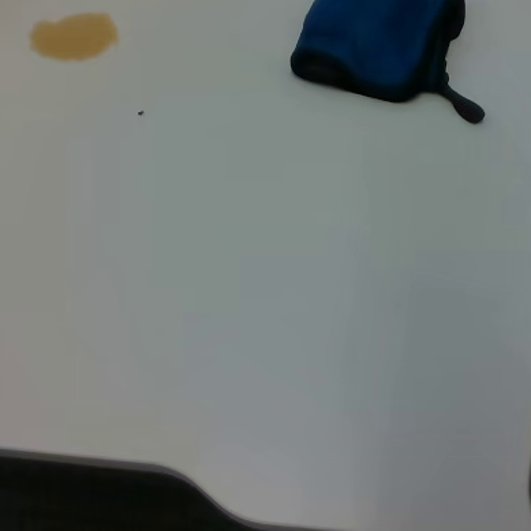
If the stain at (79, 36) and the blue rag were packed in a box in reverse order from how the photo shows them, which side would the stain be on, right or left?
right

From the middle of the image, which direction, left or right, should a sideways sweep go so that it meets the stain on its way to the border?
left

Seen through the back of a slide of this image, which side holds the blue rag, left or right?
left

